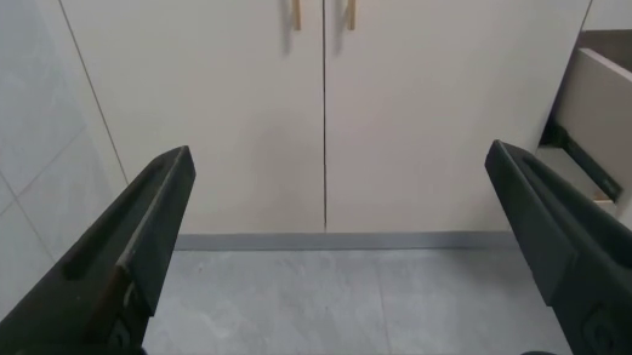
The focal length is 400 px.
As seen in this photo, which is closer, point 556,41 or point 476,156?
point 556,41

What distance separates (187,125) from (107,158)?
17.7 cm

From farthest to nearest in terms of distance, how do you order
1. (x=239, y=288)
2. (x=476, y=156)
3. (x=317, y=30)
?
(x=239, y=288)
(x=476, y=156)
(x=317, y=30)

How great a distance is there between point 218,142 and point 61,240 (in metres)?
0.297

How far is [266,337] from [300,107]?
462 millimetres

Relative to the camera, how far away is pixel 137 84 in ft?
2.073

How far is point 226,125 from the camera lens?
68.0 cm

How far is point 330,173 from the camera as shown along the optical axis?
747 millimetres

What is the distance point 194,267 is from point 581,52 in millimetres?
860

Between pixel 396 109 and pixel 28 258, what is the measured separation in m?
0.602

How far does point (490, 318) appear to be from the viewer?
799mm

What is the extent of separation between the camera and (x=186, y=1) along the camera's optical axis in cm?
55.5

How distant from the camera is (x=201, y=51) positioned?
1.965ft

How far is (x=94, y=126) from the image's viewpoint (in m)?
0.678

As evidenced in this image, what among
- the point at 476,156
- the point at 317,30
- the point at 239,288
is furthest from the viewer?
the point at 239,288

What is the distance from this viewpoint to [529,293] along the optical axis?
839mm

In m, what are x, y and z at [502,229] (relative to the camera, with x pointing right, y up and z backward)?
(0.397, -0.111, -0.832)

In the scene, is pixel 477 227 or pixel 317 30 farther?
pixel 477 227

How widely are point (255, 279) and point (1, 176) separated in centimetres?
52.6

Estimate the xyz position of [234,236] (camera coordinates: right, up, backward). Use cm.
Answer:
(-19.0, -13.9, -91.4)

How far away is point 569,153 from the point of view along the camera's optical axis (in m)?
0.634

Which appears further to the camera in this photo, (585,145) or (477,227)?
(477,227)

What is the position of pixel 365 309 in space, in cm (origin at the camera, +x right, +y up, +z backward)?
(10.4, -27.8, -82.2)
